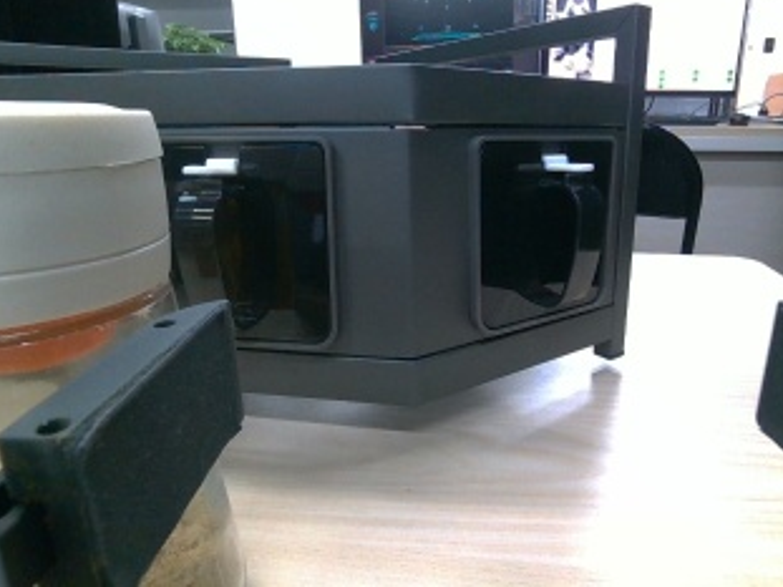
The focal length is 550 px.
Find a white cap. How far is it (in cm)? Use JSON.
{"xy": [41, 222], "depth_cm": 8.9}
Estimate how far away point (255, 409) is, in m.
0.266
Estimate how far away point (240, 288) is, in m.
0.198
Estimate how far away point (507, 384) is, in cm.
28.9
